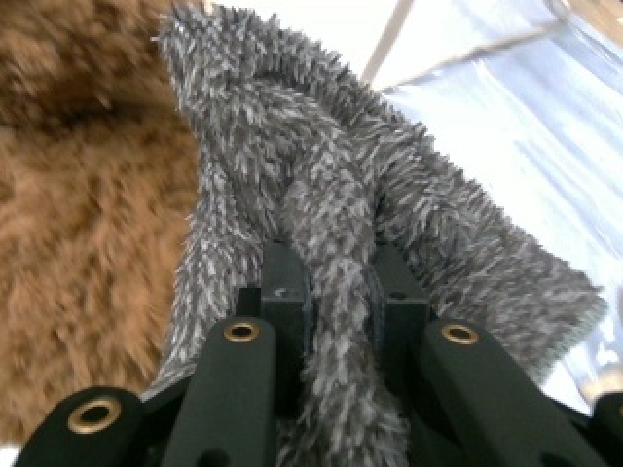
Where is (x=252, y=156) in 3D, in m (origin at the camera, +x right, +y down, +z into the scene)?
(-0.015, -0.020, 0.109)

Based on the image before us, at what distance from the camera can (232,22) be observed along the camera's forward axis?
0.441 feet

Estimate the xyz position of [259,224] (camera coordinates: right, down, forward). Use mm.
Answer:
(-13, -2, 108)

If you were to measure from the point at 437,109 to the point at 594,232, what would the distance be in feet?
0.435

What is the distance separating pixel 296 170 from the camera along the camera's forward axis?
11.1cm

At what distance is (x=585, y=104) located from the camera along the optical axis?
0.322 meters

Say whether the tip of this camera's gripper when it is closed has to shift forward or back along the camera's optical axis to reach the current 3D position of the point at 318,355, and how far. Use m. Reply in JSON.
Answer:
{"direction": "back", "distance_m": 0.034}

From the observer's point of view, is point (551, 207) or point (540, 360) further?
point (551, 207)

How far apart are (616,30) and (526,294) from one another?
37.0 cm

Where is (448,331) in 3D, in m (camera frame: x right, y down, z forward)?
(0.023, 0.017, 0.073)

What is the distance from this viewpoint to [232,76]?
0.118 m

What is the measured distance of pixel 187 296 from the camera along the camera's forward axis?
3.83 inches

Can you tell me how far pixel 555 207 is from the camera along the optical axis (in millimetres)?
274

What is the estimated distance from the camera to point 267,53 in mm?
128

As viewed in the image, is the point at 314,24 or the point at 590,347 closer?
the point at 590,347

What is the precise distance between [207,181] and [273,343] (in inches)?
2.48

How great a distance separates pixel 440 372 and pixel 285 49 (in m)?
0.107

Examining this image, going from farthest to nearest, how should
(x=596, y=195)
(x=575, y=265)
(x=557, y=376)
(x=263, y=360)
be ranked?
(x=596, y=195) > (x=575, y=265) > (x=557, y=376) > (x=263, y=360)

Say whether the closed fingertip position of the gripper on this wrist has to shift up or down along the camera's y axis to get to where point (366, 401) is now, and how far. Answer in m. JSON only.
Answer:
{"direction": "down", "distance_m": 0.023}

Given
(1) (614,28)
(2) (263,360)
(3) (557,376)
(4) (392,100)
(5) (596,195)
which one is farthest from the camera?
(1) (614,28)

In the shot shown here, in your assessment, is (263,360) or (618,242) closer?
(263,360)

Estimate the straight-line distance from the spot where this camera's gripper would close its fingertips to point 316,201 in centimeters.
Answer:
2.2

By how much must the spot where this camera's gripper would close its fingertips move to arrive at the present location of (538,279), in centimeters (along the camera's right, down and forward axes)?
(5.8, 0.6, 0.3)

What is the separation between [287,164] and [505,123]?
0.256m

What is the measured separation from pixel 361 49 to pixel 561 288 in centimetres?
30.3

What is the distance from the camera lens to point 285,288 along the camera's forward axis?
0.079m

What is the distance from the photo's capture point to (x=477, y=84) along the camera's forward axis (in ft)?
1.099
